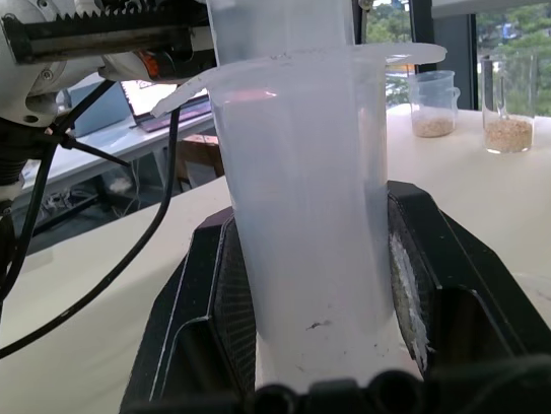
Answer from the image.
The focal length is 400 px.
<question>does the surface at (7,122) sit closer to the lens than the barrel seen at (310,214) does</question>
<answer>no</answer>
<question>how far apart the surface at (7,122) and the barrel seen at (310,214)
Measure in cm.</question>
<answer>Around 19.3 cm.</answer>
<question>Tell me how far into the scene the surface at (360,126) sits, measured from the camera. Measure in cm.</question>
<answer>About 7.2 cm from the camera.</answer>
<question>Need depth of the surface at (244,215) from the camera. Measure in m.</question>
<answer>The camera is 0.080 m from the surface at (244,215).</answer>
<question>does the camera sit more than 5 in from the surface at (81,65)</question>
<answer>yes</answer>
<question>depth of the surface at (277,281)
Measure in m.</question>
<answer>0.082 m.</answer>
